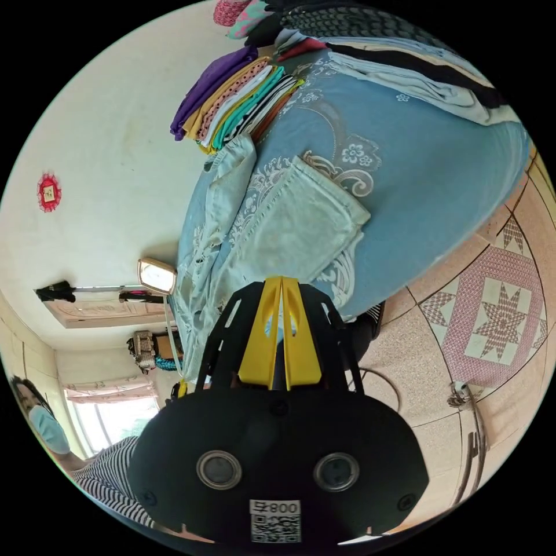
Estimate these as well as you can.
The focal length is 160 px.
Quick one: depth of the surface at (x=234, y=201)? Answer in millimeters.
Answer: 402 millimeters.
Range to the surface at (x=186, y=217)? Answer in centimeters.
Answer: 88.9 centimeters.
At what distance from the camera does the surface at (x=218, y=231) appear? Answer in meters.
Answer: 0.465 meters.
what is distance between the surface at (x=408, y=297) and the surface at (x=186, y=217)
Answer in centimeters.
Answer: 126.4 centimeters.
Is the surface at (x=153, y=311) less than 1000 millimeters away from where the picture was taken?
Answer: No.
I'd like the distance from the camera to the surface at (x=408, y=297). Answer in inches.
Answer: 21.0 inches.
